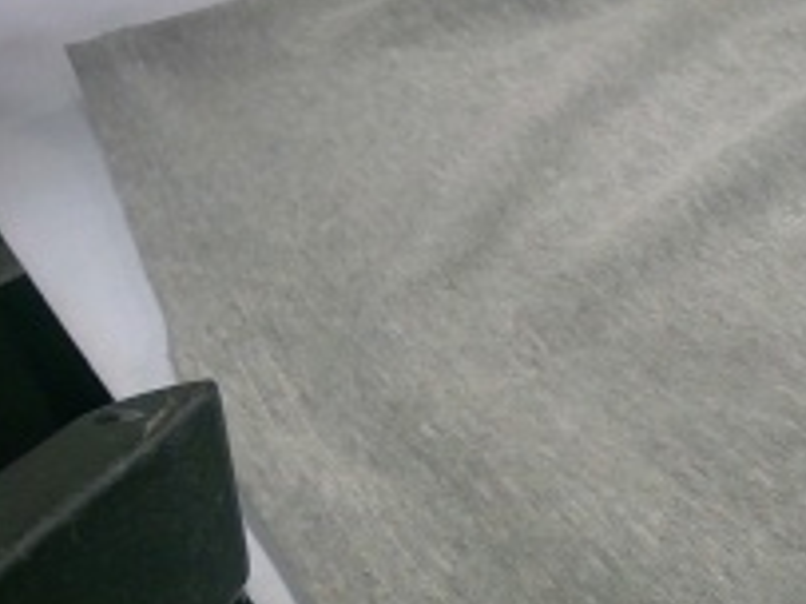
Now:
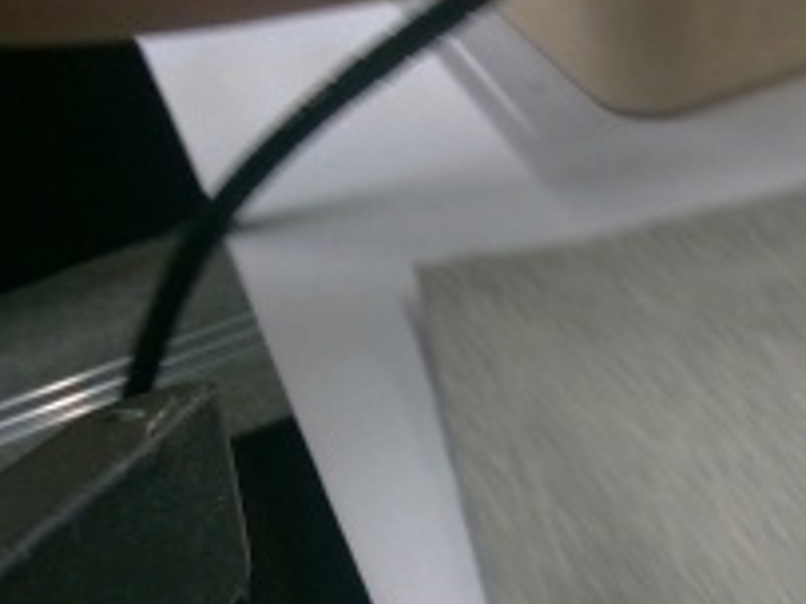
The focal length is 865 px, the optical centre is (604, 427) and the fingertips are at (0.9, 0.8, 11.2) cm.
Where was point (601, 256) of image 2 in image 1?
[244, 13]
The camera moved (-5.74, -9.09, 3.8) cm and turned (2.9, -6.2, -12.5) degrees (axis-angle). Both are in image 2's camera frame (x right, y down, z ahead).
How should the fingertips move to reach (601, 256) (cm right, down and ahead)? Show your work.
Same point in image 1: (244, 13)
Lens distortion: small
Without the rotation = (244, 13) rotated by (-2.9, 6.2, 12.5) degrees = (442, 24)
Parallax in y = 24 - 256 = -232 px
Pixels from centre = 24 - 427 = -403 px
Depth = (focal length * move down - pixels from centre * move ahead) / parallax = (865 * (-9.09) - (-403) * 3.8) / (-232) = (-7862.85 - (-1531.4)) / (-232) = -6331.45 / (-232) = 27.3 cm
Right of the camera = (x - centre x) * depth / focal length = (601 - 604) * 27.3 / 865 = -0.1 cm
Down from the camera = (y - centre y) * depth / focal length = (256 - 427) * 27.3 / 865 = -5.4 cm
From the fingertips = (right, down, depth) - fingertips = (-0.1, -5.4, 27.3) - (0.9, 0.8, 11.2) = (-1.0, -6.2, 16.1) cm
Would the fingertips close on that exact spot? no
